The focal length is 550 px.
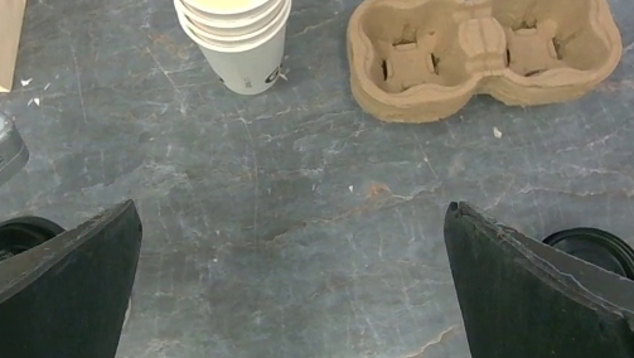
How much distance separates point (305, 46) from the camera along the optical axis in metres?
0.525

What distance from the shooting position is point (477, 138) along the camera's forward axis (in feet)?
1.643

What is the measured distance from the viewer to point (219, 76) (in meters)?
0.487

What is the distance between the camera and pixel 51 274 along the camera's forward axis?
9.6cm

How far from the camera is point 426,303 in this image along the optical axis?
18.19 inches

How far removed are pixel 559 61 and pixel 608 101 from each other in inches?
2.96

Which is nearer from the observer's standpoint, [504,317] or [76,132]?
[504,317]

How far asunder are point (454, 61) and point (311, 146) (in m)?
0.144

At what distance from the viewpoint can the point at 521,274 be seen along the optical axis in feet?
0.335

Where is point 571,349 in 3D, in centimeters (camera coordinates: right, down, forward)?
(3.9, 2.6, 8.5)

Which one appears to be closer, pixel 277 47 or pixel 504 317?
pixel 504 317

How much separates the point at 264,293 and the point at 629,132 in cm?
36.0

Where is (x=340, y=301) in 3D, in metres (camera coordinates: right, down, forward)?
(0.020, 0.102, 0.462)

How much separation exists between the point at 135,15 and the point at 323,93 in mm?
208

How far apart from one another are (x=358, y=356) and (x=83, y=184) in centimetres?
28.4

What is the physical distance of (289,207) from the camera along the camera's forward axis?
1.585ft

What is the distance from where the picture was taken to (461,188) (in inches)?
19.22

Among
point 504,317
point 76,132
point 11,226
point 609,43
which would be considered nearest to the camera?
point 504,317

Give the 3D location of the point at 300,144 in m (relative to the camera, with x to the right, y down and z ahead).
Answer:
(-0.015, -0.032, 0.498)

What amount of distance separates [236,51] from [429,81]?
0.175m

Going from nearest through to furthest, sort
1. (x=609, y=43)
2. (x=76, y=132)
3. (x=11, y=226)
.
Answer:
(x=11, y=226)
(x=609, y=43)
(x=76, y=132)

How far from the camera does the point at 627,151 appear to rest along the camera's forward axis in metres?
0.499

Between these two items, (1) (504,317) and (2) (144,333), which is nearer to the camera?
(1) (504,317)
